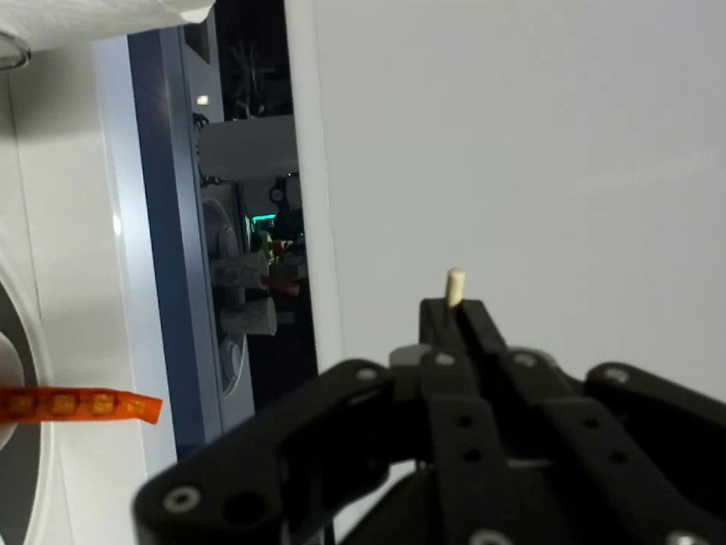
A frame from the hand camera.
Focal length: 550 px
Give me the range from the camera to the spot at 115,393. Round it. approximately 0.44 metres
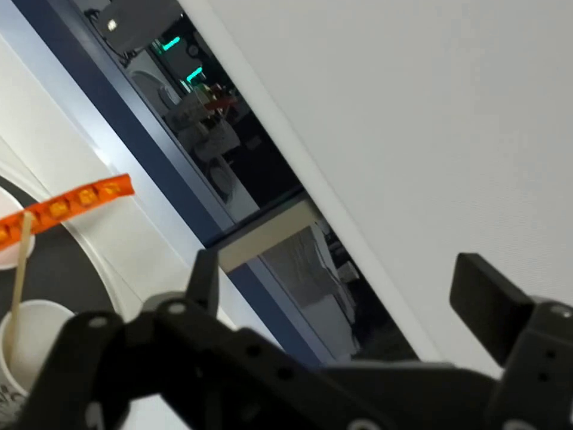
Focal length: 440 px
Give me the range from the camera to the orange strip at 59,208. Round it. approximately 0.39 metres
